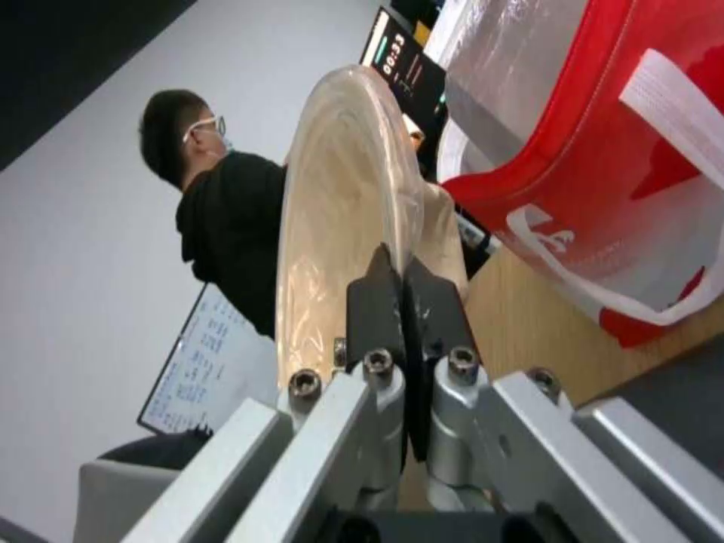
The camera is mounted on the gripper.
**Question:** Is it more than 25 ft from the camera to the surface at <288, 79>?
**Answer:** no

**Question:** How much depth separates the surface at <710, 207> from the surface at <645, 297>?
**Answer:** 0.2 ft

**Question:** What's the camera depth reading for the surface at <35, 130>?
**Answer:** 9.8 ft

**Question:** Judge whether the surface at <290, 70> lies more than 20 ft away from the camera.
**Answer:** no

